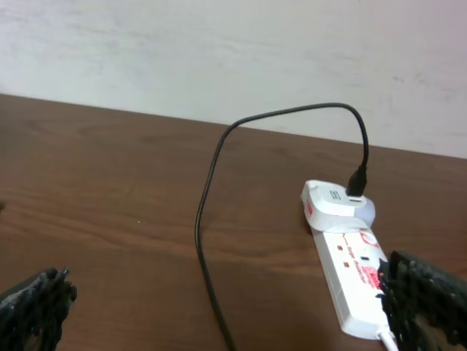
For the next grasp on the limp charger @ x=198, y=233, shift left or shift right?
Left, that's it.
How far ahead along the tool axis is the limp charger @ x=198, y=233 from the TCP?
Around 0.219 m forward.
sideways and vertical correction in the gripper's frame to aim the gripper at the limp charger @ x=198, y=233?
The gripper should go 0.018 m left and 0.135 m down.
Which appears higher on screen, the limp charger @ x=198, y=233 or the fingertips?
The limp charger @ x=198, y=233 is higher in the image.
